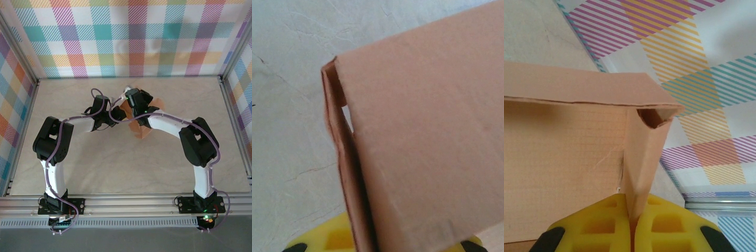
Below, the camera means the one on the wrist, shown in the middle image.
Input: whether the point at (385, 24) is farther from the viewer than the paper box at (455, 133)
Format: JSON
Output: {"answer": true}
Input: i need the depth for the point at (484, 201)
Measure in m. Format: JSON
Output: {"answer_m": 0.051}
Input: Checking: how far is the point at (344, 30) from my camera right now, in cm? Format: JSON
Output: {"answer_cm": 16.0}
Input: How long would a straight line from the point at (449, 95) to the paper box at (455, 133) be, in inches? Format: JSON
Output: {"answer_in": 0.4}
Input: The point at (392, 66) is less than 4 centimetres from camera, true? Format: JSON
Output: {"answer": false}
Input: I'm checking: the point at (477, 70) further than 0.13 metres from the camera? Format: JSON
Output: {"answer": false}
